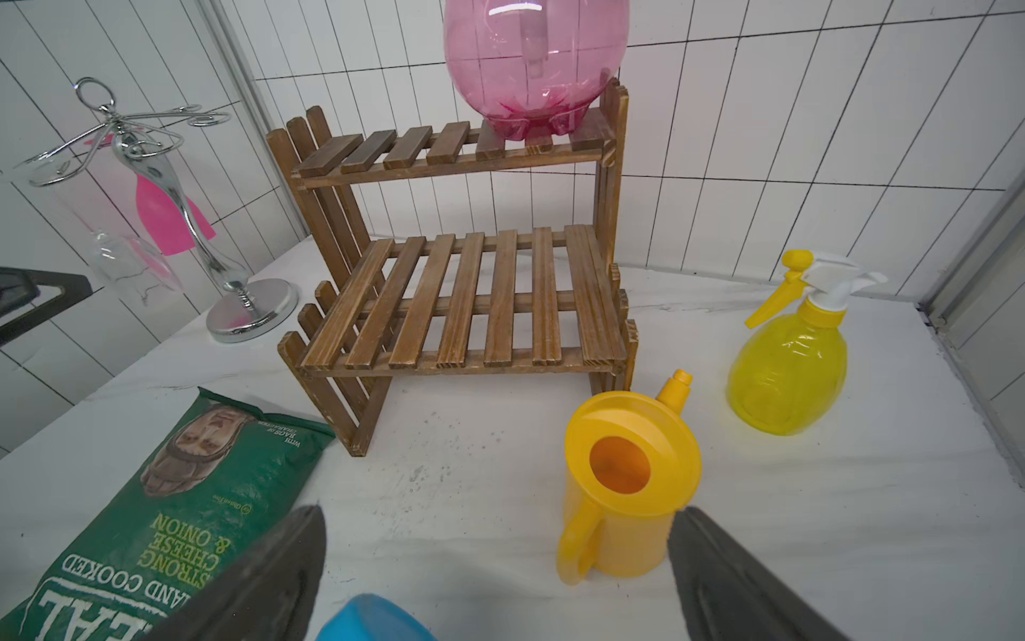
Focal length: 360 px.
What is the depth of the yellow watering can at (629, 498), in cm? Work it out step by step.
Real size ≈ 14.2 cm
Opposite edges: (624, 576), (638, 393)
Size in pixels = √((638 − 624)² + (576 − 393)²) = 184 px
Depth = focal length × real size ÷ size in pixels = 360 × 14.2 ÷ 184 = 27.8 cm
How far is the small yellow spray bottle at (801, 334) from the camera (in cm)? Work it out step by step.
Real size ≈ 18.4 cm
Opposite edges: (762, 430), (835, 255)
Size in pixels = √((835 − 762)² + (430 − 255)²) = 190 px
Depth = focal length × real size ÷ size in pixels = 360 × 18.4 ÷ 190 = 34.9 cm
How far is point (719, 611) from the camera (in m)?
0.077
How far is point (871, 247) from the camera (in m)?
0.502
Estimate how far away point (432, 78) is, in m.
0.604
